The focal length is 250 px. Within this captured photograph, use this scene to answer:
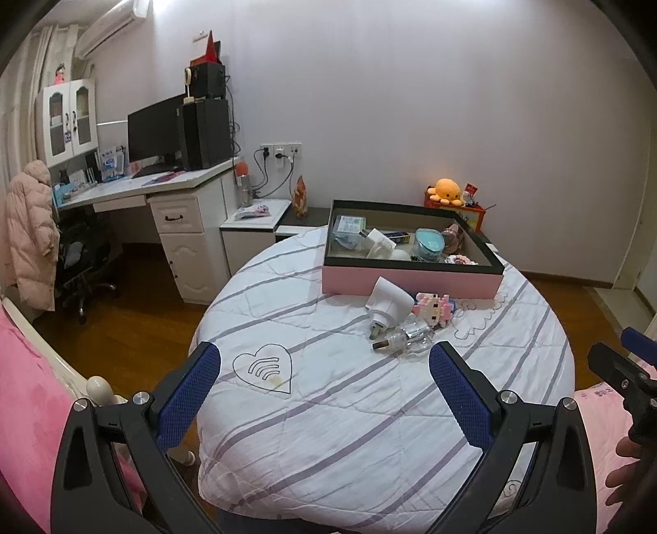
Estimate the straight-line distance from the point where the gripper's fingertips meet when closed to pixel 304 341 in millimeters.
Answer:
165

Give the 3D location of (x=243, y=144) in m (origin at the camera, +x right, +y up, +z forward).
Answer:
(-0.476, 0.761, 1.340)

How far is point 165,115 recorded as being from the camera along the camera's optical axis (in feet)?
3.563

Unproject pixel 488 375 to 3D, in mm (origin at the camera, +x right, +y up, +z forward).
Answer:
(195, -123, 233)

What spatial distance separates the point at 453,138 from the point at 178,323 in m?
1.896

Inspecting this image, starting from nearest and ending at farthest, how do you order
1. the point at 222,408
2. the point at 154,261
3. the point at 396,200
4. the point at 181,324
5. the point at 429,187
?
the point at 222,408 < the point at 181,324 < the point at 429,187 < the point at 396,200 < the point at 154,261

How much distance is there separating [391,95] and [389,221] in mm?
1042

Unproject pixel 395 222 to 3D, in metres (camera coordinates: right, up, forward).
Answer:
(0.159, 0.106, 0.529)

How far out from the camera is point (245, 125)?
4.169 ft

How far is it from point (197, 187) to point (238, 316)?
0.939 meters

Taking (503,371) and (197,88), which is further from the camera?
(197,88)

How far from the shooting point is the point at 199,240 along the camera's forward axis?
1.108 metres

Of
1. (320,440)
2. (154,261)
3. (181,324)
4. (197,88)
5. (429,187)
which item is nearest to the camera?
(320,440)

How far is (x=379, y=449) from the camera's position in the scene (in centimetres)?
17.8

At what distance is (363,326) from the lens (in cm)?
30.8

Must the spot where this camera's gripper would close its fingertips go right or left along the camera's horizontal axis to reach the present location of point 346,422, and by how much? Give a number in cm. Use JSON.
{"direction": "right", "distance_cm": 2.3}

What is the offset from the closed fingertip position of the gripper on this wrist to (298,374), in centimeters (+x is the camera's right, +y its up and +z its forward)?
(-2.5, -7.3, 11.9)

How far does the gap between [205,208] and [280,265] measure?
2.832 feet

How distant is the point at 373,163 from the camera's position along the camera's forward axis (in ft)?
4.369

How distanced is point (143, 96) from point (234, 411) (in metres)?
2.052

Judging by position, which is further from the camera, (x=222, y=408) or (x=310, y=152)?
(x=310, y=152)

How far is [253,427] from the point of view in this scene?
0.644ft

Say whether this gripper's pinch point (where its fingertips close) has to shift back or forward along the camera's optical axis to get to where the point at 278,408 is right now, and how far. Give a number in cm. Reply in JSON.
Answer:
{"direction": "forward", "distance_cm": 8.4}

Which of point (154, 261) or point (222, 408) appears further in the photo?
point (154, 261)

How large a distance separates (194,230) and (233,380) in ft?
3.387

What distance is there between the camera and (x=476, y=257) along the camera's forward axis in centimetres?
40.1

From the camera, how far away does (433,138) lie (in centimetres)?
119.8
